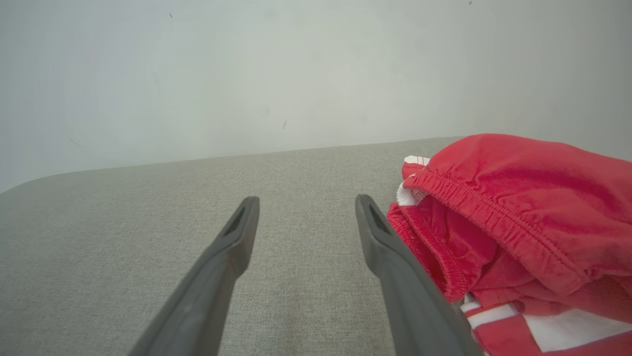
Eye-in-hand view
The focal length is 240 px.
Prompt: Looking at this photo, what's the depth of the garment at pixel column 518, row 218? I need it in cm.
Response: 12.6 centimeters

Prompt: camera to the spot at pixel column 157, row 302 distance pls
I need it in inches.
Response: 7.4 inches

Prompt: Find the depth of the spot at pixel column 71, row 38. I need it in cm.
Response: 47.9 centimeters

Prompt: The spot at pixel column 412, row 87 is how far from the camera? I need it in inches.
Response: 19.9 inches

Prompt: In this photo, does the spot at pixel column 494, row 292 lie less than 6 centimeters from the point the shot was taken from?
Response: nope

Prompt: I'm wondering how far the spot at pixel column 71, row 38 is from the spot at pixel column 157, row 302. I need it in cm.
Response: 62.2 centimeters

